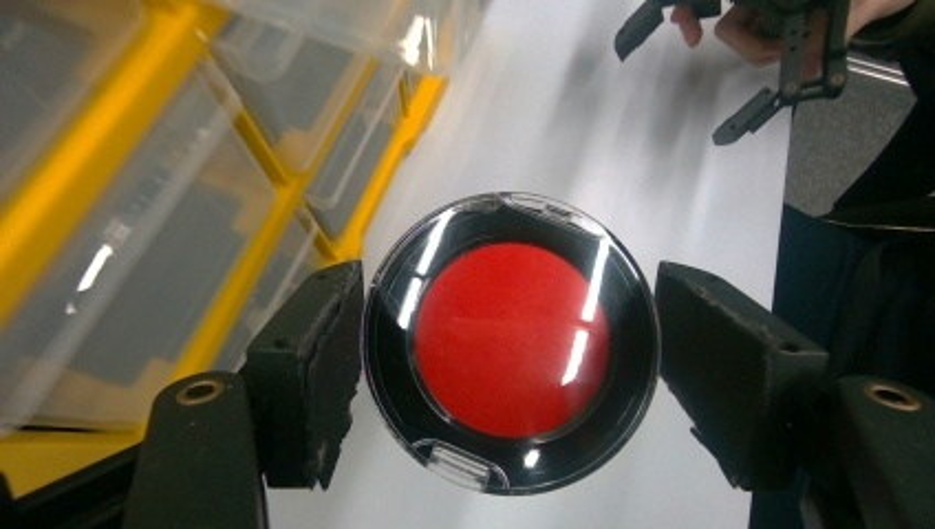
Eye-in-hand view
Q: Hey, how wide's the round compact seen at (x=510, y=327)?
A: 5.2 cm.
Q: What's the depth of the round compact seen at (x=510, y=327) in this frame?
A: 8.5 cm.
